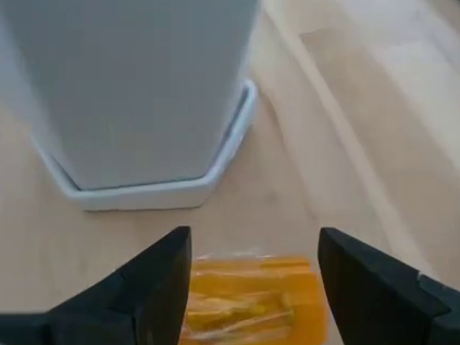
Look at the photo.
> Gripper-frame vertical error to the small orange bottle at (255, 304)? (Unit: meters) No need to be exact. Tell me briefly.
It's 0.03 m down.
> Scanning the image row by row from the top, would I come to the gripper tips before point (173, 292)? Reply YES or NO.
YES.
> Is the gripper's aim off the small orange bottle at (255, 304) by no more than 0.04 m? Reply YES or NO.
YES
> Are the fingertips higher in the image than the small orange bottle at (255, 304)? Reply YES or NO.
YES.
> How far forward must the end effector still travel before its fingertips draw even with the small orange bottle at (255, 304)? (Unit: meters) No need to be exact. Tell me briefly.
Close to 0.01 m.
